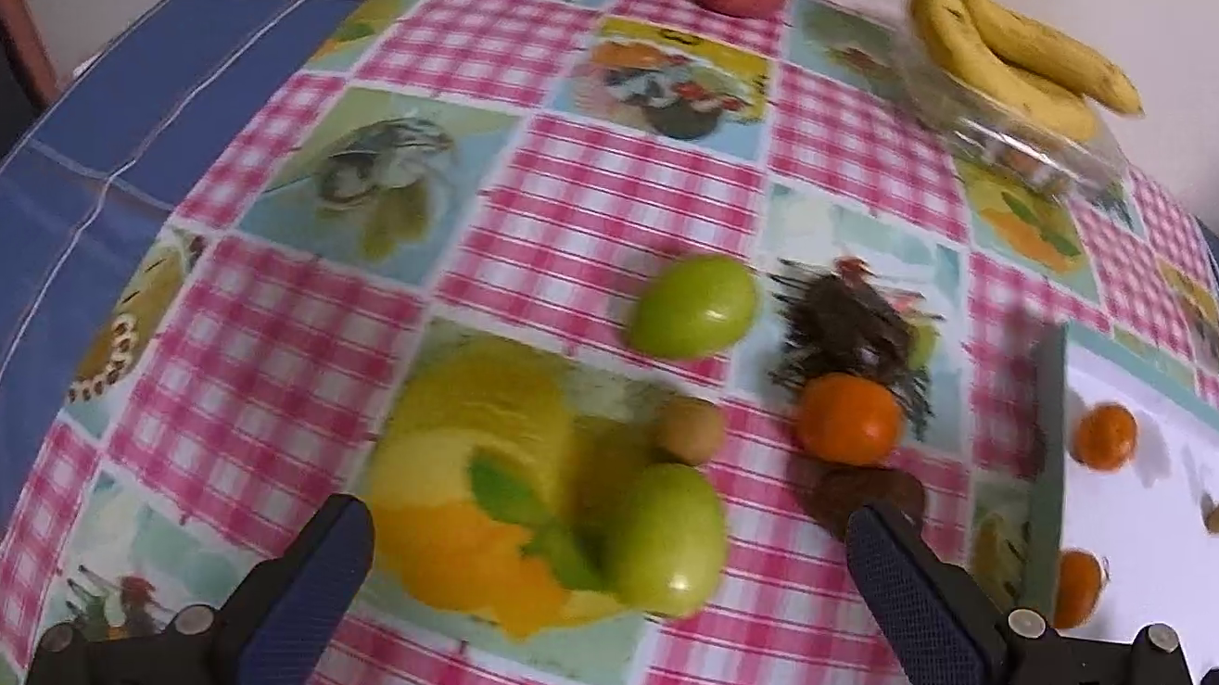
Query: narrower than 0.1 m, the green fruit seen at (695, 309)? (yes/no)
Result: yes
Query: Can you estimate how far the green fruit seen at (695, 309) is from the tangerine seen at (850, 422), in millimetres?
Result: 68 mm
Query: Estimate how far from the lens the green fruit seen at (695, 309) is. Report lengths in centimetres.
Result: 20 cm
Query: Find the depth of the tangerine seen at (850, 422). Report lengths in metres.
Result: 0.18 m
